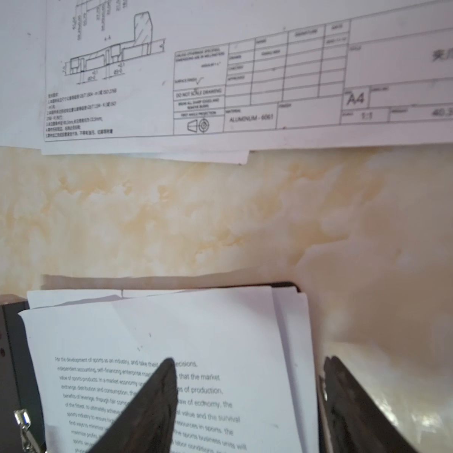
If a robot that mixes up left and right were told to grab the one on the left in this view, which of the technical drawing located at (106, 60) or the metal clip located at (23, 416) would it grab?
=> The technical drawing.
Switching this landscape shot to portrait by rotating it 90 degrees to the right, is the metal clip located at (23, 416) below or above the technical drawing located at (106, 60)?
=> Above.
